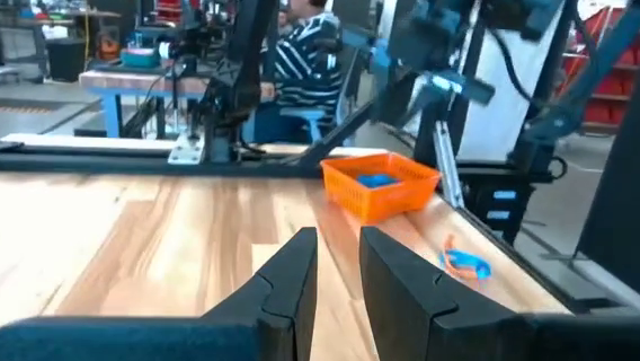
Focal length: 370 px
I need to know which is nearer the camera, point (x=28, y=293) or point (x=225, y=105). point (x=28, y=293)
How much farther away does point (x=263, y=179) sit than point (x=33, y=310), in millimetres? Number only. 311
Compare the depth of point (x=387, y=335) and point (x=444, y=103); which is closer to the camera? point (x=387, y=335)
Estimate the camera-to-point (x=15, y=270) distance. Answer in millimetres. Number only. 335
